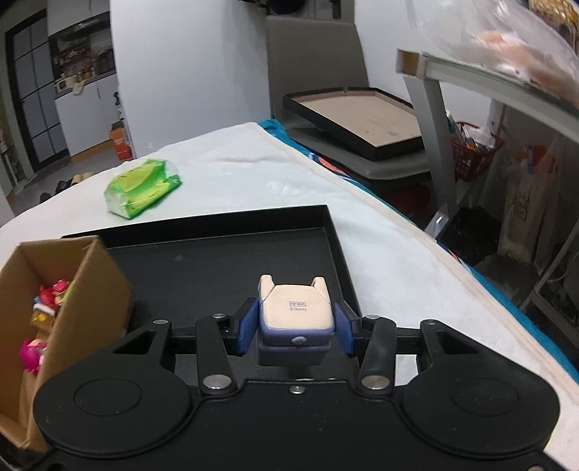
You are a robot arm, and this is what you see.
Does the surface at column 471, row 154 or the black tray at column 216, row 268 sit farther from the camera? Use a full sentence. Depth comparison of the surface at column 471, row 154 and the black tray at column 216, row 268: the farther is the surface at column 471, row 154.
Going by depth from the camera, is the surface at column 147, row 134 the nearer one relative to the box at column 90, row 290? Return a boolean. false
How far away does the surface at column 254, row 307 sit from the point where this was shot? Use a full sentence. The distance from the camera to the surface at column 254, row 307 is 12.3 cm.
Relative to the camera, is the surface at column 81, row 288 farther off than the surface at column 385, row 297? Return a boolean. false
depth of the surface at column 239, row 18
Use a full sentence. The image puts the surface at column 239, row 18 at a depth of 114.0 cm.
